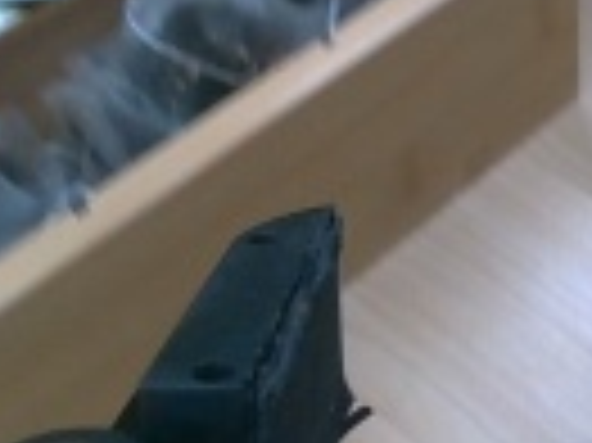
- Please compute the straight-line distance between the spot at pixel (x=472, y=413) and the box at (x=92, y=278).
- 0.101 m
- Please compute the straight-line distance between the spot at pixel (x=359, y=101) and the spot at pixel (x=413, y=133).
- 0.027 m
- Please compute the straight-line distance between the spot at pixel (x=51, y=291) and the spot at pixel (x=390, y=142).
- 0.095 m
